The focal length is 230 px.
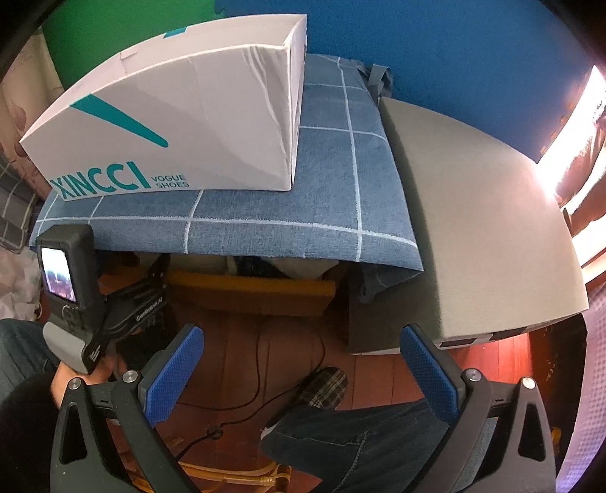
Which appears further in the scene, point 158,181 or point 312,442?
point 312,442

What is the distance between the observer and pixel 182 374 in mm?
80

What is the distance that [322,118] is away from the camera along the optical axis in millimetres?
228

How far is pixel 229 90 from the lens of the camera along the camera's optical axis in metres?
0.099

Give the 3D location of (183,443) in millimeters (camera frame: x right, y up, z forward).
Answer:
(-333, -525, 442)

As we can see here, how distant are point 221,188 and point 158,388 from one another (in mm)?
153

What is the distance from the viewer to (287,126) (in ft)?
0.414

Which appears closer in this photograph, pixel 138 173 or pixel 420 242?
pixel 138 173

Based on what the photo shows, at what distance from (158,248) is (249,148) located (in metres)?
0.105

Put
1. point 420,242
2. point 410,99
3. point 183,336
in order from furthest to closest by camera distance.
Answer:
point 410,99
point 420,242
point 183,336

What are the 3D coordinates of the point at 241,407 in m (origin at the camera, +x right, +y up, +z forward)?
(-0.151, -0.382, 0.497)

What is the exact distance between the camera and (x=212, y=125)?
4.73 inches

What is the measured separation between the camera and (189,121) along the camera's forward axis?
11.5cm

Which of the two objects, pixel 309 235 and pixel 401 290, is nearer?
pixel 309 235

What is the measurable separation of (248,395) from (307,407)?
0.165 metres

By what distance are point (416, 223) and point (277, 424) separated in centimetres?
49.3

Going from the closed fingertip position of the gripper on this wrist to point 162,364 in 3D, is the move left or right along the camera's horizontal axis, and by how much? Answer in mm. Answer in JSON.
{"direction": "left", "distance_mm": 53}

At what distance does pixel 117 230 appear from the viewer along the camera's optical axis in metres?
0.159

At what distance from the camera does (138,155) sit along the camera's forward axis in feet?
0.441

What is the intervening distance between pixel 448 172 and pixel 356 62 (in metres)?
0.331

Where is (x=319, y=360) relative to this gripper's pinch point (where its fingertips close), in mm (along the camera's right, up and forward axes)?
(48, -228, 431)

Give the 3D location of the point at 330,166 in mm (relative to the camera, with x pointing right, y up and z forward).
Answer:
(26, 80, 193)

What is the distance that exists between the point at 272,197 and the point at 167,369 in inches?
5.52

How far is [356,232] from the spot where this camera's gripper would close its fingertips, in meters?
0.077

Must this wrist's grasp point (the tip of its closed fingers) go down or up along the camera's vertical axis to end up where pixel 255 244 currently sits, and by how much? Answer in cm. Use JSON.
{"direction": "up", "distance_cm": 4.6}

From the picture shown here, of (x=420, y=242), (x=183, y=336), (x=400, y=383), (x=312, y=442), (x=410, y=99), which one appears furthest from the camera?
(x=400, y=383)

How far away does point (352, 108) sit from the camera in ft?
0.798
